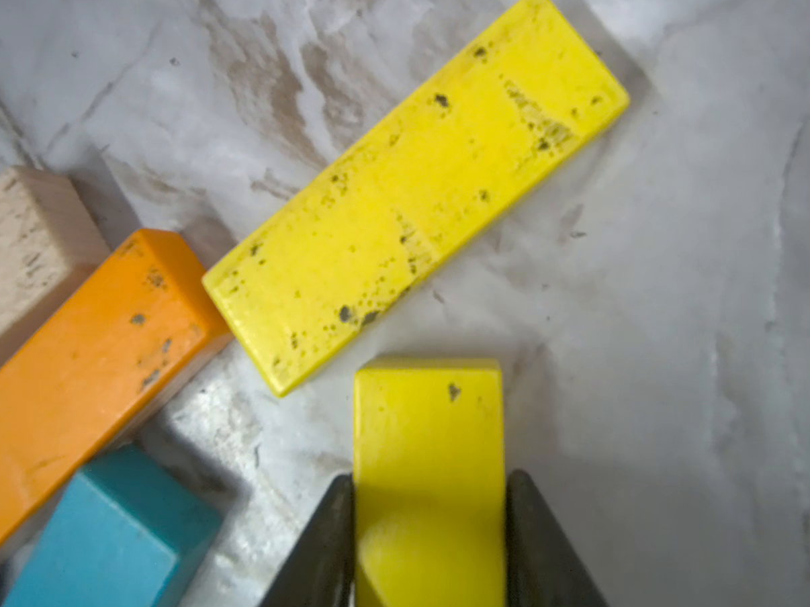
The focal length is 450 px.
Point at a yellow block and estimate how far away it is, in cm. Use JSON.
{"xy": [524, 95], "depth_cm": 8.7}
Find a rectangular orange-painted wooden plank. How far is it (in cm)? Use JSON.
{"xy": [134, 333], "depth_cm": 9.5}
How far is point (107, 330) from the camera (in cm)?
9.6
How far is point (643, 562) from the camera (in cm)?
9.3
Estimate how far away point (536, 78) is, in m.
0.087
